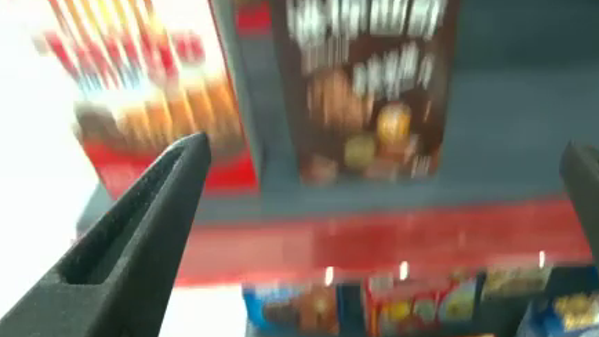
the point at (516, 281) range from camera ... 61 centimetres.
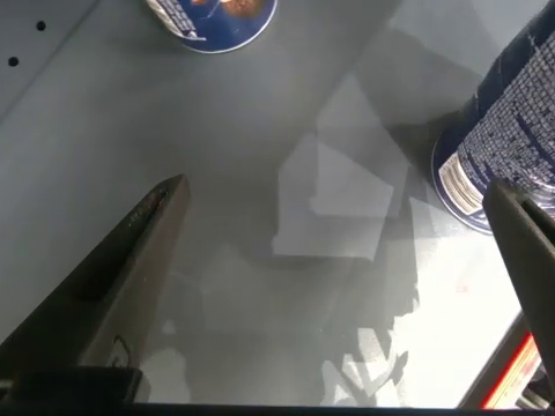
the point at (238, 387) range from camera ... 18 centimetres.
